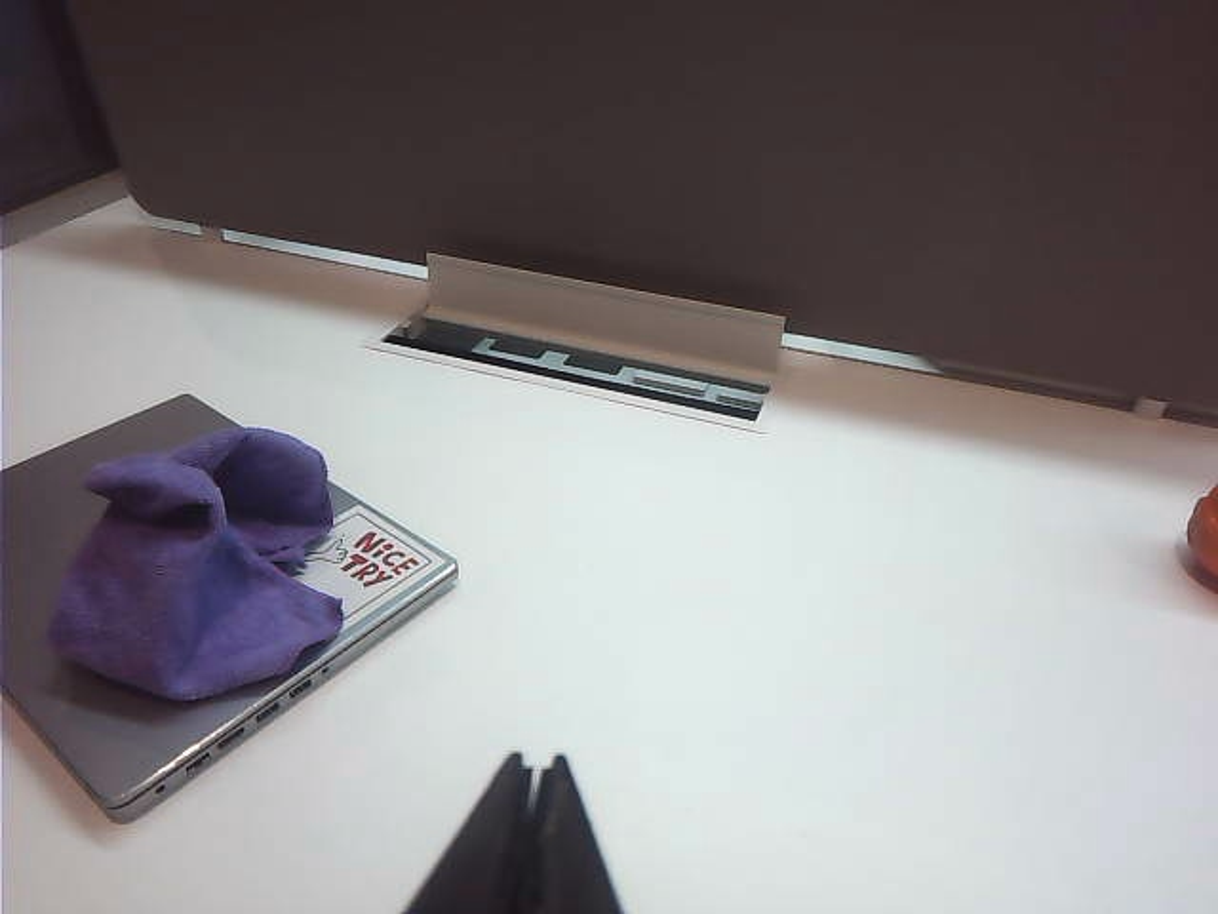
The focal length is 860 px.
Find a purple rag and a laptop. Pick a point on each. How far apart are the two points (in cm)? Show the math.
Purple rag: at (179, 608), depth ≈ 45.4 cm
Laptop: at (134, 747), depth ≈ 44.3 cm
Gap in the image plane ≈ 7.1 cm
Depth gap = 45.4 − 44.3 = 1.1 cm
Distance = √(gap in the image plane² + depth gap²) = √(7.1² + 1.1²) = 7.2 cm
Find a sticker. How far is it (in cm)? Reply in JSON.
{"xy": [366, 560], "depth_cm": 55.9}
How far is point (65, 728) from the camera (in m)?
0.452
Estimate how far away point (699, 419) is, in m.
0.739
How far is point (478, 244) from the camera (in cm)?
88.3
